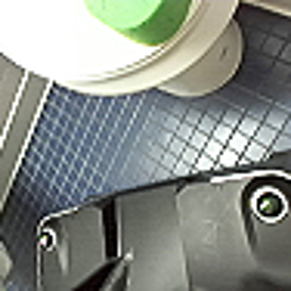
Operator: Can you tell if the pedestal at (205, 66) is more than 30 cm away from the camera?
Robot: yes
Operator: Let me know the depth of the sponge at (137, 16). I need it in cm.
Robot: 28 cm
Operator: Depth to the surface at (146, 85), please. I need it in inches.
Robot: 17 in
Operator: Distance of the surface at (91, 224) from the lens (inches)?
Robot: 25 in
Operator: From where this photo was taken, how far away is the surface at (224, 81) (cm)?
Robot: 72 cm
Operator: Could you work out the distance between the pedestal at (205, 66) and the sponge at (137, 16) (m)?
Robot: 0.36 m
